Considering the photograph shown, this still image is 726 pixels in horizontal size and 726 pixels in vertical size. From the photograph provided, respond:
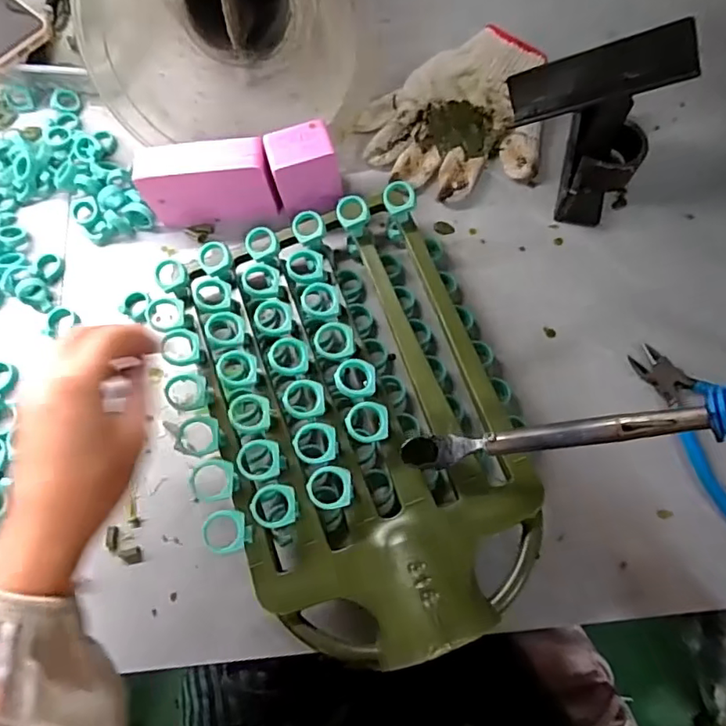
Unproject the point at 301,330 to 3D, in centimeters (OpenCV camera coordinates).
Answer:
(-4.8, -2.5, 43.0)

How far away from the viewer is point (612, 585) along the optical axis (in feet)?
1.266

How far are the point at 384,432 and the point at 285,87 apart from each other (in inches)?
13.49

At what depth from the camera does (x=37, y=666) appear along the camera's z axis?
25.3 cm

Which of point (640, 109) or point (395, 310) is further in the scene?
point (640, 109)

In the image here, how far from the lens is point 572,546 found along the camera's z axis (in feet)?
1.308

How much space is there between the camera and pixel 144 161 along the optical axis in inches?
17.83

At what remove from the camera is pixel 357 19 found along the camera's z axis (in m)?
0.418

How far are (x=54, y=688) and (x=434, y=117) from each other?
1.674 ft

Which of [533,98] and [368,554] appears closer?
[368,554]

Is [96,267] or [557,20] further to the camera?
[557,20]

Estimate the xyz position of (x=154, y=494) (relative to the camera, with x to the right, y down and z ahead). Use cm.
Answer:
(-16.2, 10.2, 42.8)

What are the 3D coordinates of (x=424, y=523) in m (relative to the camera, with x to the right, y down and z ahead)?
(0.039, 0.103, 0.351)

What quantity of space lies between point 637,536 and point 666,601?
1.75 inches

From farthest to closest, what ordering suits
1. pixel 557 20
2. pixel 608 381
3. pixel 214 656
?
1. pixel 557 20
2. pixel 608 381
3. pixel 214 656

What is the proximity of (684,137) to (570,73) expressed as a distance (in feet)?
0.510

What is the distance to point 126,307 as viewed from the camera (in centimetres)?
47.5

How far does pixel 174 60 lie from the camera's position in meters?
0.485

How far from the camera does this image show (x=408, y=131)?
519mm

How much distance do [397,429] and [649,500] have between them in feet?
0.642

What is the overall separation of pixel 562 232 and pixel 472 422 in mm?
196

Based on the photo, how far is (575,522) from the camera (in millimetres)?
402

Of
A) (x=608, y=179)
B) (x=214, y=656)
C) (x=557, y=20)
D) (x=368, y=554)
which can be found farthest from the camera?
(x=557, y=20)
